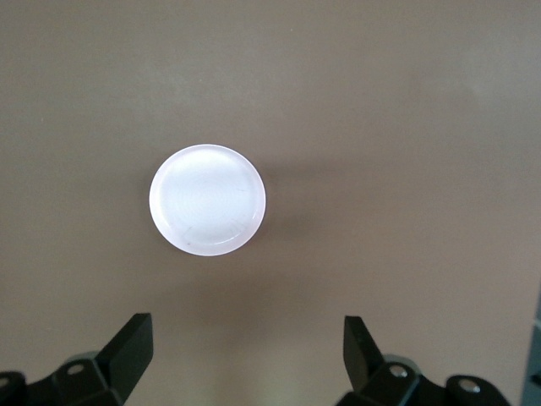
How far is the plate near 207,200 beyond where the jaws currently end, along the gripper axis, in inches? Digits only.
15.2
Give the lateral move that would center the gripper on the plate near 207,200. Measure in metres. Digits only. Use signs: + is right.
-0.093
